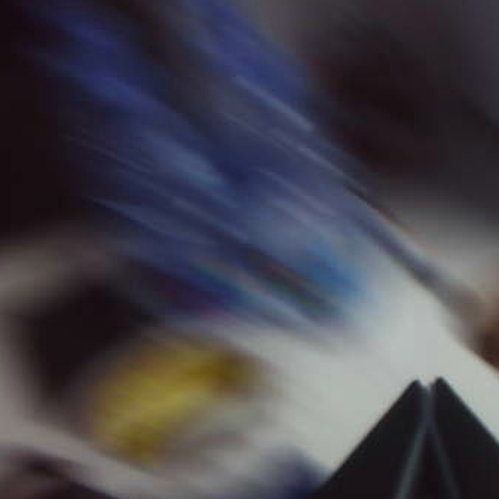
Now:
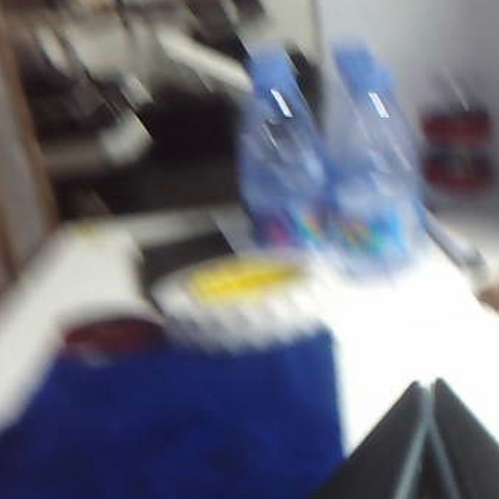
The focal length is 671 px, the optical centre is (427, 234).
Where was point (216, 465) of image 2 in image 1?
out of view
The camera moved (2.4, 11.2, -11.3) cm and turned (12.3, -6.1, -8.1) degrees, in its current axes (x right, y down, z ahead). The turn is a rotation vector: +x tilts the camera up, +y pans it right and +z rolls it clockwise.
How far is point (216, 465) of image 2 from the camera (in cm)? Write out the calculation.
Match in image 1: out of view, so can't triangulate
Estimated depth: about 32.0 cm
